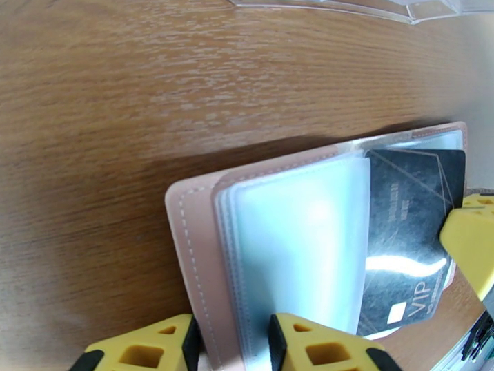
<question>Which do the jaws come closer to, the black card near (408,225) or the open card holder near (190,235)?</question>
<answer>The open card holder is closer.</answer>
